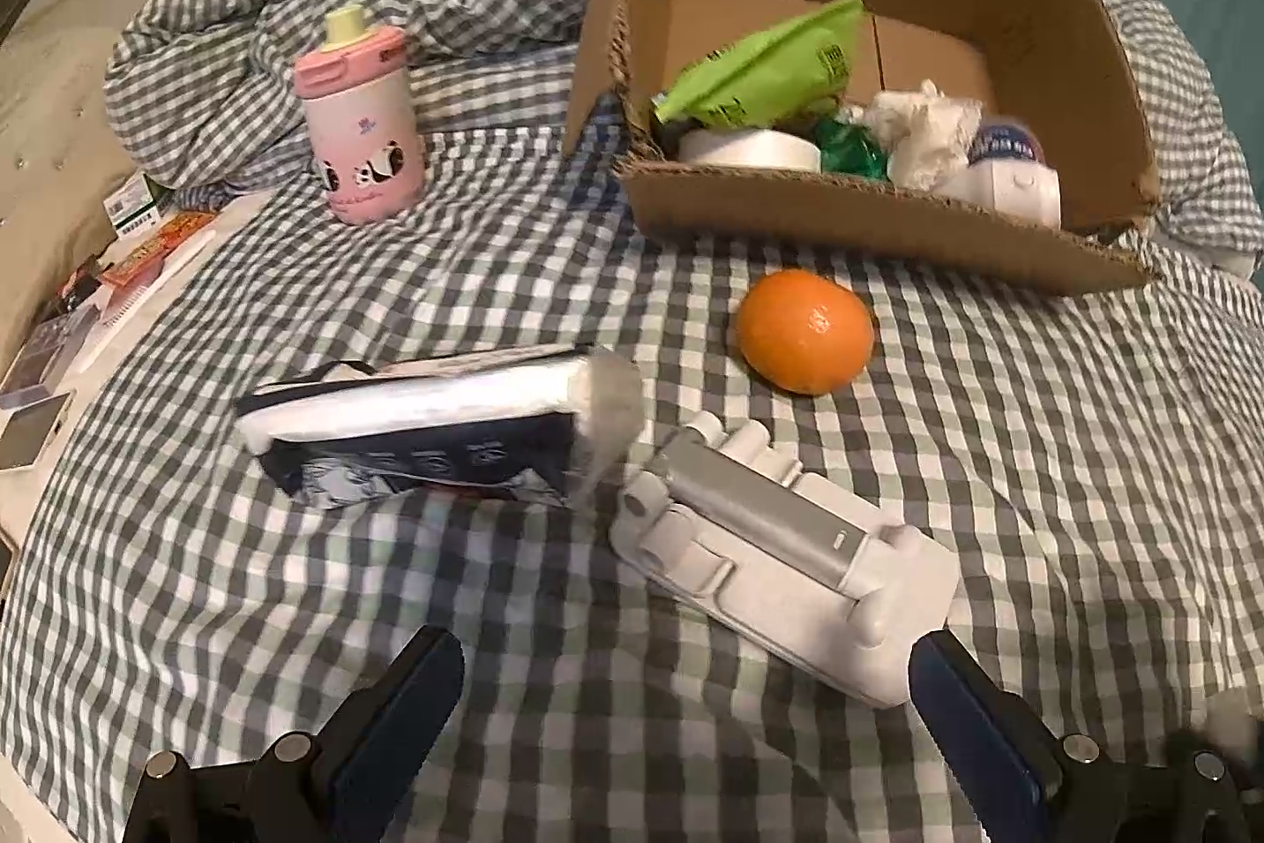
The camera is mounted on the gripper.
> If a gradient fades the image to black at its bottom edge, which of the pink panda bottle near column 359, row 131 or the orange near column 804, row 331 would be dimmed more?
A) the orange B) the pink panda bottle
A) the orange
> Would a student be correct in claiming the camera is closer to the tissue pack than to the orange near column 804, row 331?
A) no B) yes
B) yes
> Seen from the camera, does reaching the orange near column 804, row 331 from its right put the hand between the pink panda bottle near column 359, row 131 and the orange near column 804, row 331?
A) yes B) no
B) no
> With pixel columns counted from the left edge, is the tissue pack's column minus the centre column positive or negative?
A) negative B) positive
A) negative
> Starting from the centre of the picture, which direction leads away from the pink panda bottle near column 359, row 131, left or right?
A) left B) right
B) right
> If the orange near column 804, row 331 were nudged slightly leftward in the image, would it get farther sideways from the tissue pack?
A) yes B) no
B) no
